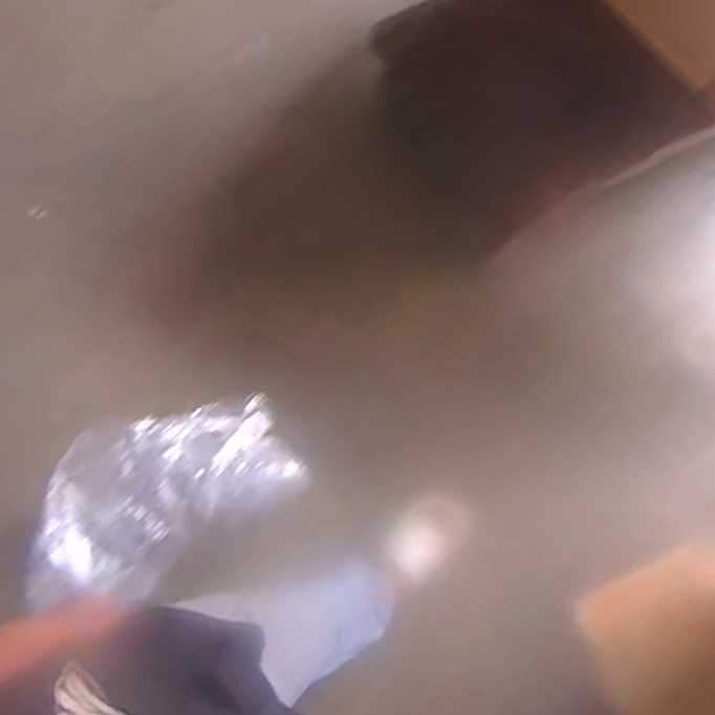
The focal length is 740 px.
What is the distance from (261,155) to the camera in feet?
6.08

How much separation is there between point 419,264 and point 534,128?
0.42m

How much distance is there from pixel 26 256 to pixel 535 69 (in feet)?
4.36

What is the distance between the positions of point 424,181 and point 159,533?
100.4 cm

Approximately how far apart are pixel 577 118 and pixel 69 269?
1.27 m

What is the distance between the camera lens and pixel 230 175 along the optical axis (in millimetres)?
1843

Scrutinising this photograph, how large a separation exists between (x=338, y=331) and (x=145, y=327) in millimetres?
457

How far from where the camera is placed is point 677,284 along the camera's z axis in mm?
1718

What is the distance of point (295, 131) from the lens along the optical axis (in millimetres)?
1852

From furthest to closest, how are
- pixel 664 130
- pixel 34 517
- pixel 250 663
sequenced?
pixel 664 130 > pixel 34 517 > pixel 250 663

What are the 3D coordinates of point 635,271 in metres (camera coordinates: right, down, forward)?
(0.646, -0.201, 1.725)

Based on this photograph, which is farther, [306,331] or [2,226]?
[2,226]

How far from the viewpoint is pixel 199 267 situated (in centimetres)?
178.8

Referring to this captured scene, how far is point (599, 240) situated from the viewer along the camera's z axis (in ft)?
5.65

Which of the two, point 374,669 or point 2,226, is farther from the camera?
point 2,226

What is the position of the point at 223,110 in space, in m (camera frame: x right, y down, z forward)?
(-0.429, -0.793, 2.386)

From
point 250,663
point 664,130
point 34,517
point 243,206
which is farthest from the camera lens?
point 243,206

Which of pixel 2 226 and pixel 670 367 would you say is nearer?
pixel 670 367

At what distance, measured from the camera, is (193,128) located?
240.5cm

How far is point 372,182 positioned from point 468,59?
0.38 m

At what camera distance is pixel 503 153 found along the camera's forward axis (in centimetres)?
176.3

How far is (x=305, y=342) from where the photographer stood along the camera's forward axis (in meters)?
1.74

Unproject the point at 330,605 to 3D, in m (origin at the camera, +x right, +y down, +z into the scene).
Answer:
(-0.037, 0.346, 1.037)
